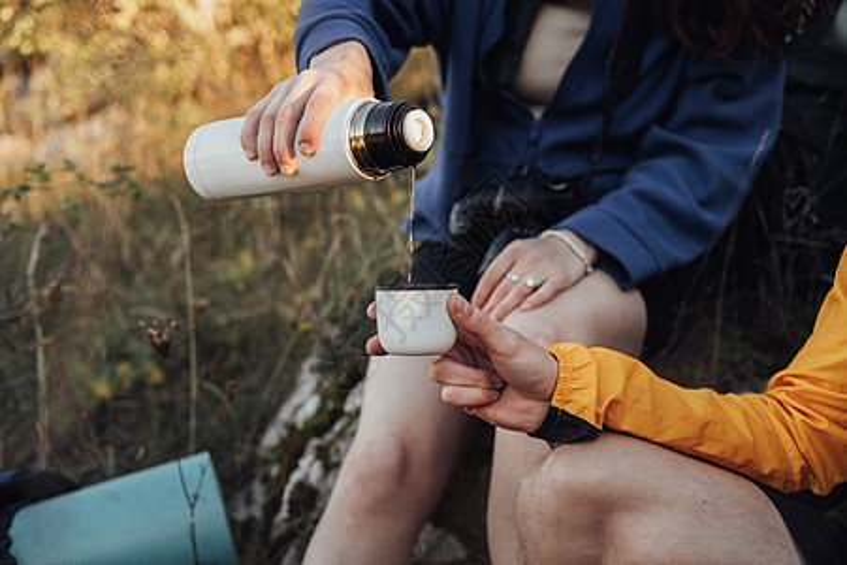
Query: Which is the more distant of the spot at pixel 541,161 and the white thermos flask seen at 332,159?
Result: spot at pixel 541,161
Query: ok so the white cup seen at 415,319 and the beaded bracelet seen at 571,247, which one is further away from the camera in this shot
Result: beaded bracelet
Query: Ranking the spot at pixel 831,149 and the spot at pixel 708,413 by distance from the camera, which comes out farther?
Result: spot at pixel 831,149
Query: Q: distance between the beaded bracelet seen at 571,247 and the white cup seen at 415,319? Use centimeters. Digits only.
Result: 29.7
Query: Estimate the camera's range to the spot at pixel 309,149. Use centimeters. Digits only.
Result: 77.7
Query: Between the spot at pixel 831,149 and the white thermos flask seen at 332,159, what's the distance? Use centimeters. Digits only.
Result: 69.3
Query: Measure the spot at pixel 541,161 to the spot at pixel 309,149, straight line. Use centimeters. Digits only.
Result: 40.9
